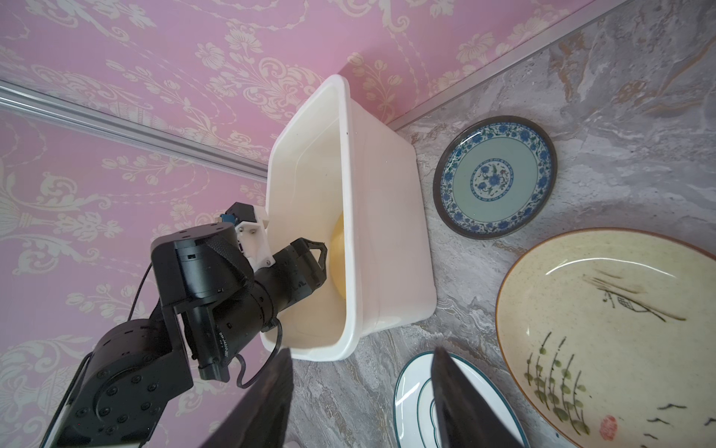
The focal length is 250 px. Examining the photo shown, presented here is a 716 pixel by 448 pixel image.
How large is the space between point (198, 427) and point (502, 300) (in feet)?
2.32

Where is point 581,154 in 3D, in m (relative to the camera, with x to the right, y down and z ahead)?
(0.239, -0.065, 0.268)

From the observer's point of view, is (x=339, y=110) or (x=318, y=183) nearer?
(x=339, y=110)

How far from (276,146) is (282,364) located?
0.43 meters

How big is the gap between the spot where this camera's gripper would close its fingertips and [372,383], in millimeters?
399

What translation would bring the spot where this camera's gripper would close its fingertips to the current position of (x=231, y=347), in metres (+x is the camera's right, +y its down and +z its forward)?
(-0.122, 0.064, 0.145)

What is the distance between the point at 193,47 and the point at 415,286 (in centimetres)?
45.2

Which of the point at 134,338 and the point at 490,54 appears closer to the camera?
the point at 134,338

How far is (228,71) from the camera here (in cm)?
41.1

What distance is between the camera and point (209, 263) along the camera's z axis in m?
0.23

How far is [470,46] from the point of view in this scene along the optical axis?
0.36 meters

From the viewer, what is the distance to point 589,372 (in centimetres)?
23.4

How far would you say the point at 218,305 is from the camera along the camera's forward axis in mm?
242

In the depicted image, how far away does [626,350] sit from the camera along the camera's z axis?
0.719 feet

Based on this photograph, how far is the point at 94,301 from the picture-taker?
49.7 cm

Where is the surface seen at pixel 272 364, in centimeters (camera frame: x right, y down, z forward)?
(-2.9, 4.6, 8.5)

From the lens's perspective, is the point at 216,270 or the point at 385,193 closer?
the point at 216,270

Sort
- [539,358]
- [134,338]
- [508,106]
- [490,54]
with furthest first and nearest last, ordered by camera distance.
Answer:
1. [490,54]
2. [508,106]
3. [539,358]
4. [134,338]

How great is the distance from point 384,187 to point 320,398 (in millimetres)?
453

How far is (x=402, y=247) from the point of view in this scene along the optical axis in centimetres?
33.3

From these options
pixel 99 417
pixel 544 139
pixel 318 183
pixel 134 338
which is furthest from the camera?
pixel 318 183

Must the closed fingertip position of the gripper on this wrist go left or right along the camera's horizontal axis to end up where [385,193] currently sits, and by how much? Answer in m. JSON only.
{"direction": "right", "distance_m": 0.035}

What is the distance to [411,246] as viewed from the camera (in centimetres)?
34.7

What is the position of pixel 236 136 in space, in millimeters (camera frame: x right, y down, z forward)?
(-292, -187, 604)

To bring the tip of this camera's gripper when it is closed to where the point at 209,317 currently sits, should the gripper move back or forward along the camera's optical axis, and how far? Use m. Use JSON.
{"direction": "forward", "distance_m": 0.136}

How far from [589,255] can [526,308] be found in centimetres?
7.7

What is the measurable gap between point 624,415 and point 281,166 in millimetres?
515
